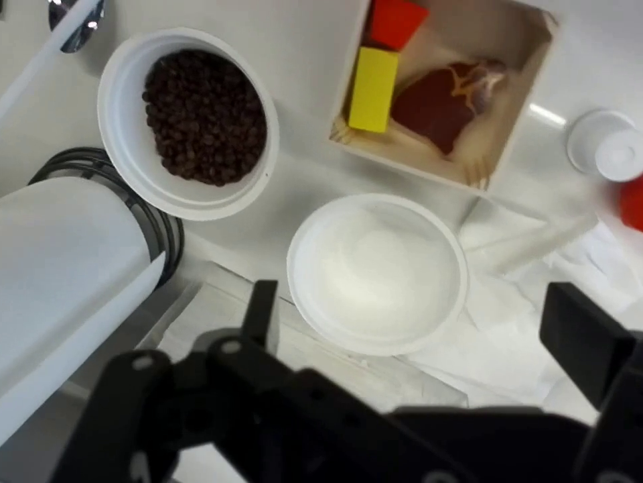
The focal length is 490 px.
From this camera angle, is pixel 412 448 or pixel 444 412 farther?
pixel 444 412

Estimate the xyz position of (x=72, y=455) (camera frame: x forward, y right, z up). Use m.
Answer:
(0.081, -0.041, -0.036)

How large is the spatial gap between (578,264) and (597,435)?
34.4 cm

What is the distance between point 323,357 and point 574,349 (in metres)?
0.381

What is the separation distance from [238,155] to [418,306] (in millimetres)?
215

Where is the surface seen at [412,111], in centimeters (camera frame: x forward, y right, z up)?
(39.5, 7.3, 10.4)

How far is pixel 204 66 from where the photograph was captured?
403 millimetres

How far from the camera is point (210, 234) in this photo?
491 mm

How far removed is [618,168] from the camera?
0.349 meters

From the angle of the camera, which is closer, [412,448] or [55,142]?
[412,448]

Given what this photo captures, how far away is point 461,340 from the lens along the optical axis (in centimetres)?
47.5

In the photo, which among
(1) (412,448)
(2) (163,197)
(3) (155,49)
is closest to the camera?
(1) (412,448)

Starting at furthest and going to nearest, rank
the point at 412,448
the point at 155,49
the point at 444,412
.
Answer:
the point at 155,49 > the point at 444,412 > the point at 412,448

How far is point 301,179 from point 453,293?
0.167 m

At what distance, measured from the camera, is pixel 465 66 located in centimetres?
38.3

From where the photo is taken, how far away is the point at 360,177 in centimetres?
43.9

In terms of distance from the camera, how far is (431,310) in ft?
1.460

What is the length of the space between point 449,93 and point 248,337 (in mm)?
320

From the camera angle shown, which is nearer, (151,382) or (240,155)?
(151,382)

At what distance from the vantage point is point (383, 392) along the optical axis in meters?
0.502

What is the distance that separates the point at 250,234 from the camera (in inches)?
19.00

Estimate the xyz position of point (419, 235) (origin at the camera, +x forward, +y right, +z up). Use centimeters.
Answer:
(43.8, 8.7, 0.6)

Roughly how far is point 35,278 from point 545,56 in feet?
1.233
